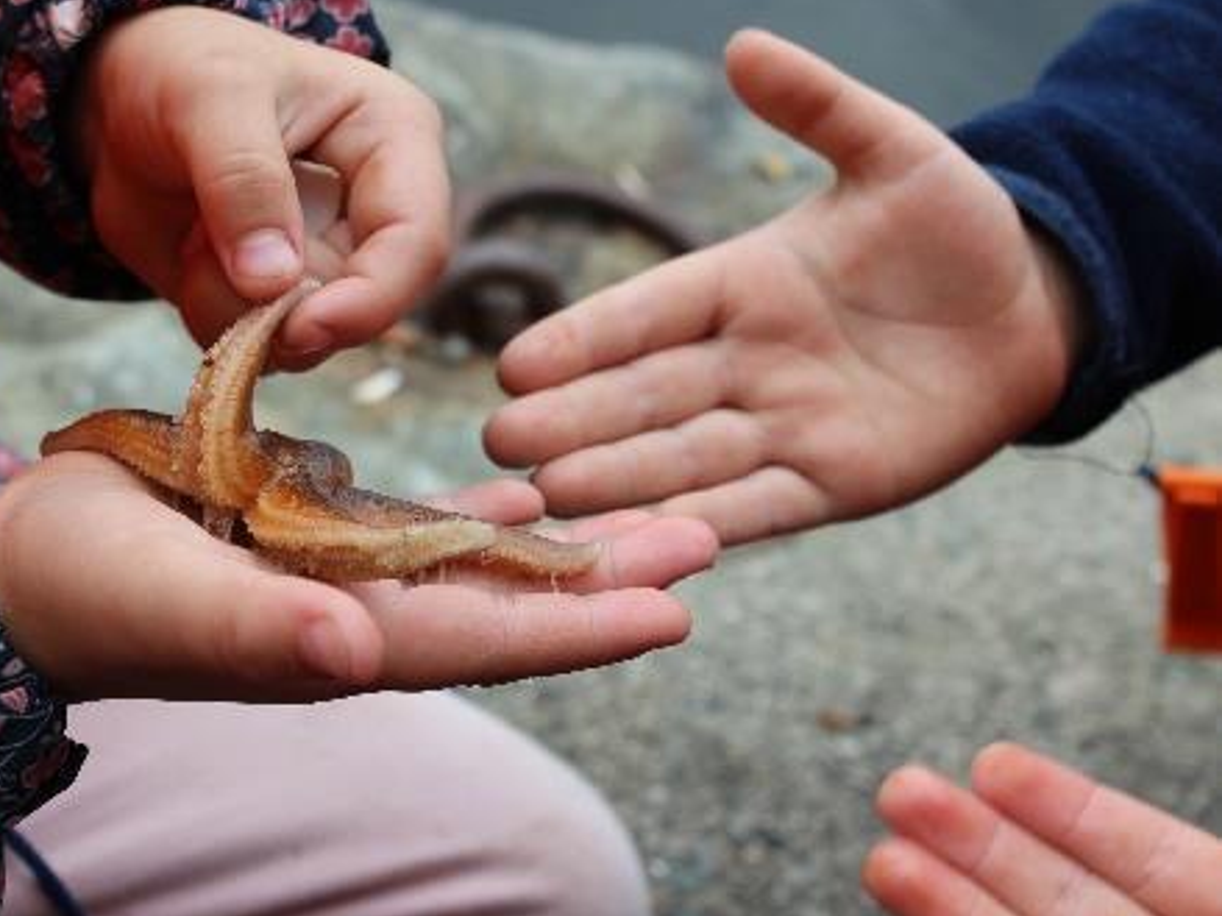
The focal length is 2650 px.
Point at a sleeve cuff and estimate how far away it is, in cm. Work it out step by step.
Position in the image: (1098, 310)
Opposite edges: (1039, 182), (1098, 424)
Size in pixels = sqrt((1098 - 1039)**2 + (424 - 182)**2) = 249 px
True size ~ 5.6 cm
Distance from the camera = focal length * true size / size in pixels = 2650 * 5.6 / 249 = 59.6 cm
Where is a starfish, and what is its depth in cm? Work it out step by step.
Position in the image: (296, 480)
Opposite edges: (96, 413), (574, 574)
Size in pixels = sqrt((574 - 96)**2 + (574 - 413)**2) = 504 px
True size ~ 8.7 cm
Distance from the camera = focal length * true size / size in pixels = 2650 * 8.7 / 504 = 45.7 cm
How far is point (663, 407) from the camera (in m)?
0.577
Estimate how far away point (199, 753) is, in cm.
53.0
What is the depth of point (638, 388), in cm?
57.5
